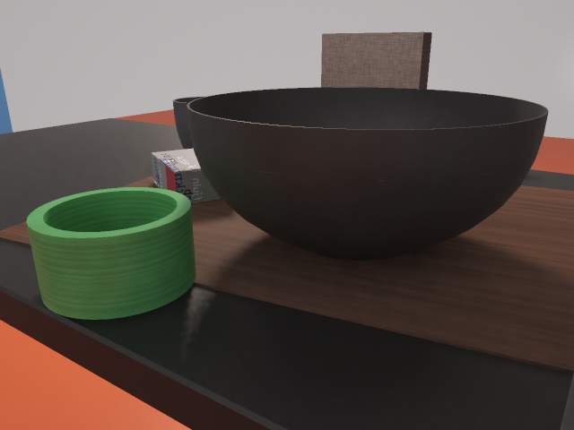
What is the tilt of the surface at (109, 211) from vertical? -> 0 degrees
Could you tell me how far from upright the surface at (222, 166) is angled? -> 11 degrees
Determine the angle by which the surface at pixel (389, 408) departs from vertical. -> 90 degrees
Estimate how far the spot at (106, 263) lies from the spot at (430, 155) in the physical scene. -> 0.17 m
